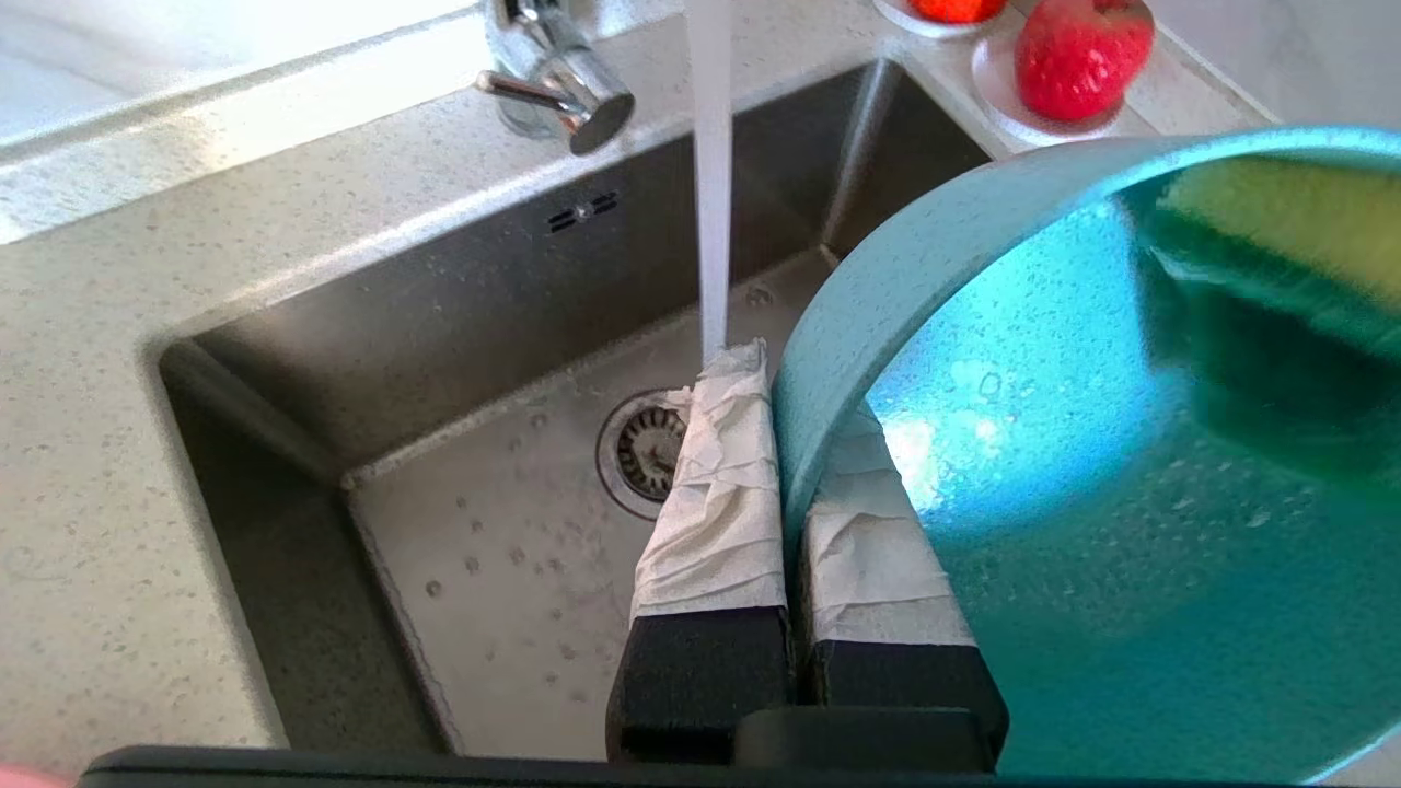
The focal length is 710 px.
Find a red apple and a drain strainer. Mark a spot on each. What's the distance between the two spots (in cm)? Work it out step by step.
Red apple: at (1087, 36), depth ≈ 42.0 cm
Drain strainer: at (644, 428), depth ≈ 59.9 cm
Difference across the image ≈ 36.9 cm
Depth difference = 59.9 − 42.0 = 17.9 cm
Distance = √(difference across the image² + depth difference²) = √(36.9² + 17.9²) = 41.0 cm
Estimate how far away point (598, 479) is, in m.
0.576
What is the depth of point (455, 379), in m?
0.536
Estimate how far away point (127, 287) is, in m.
0.378
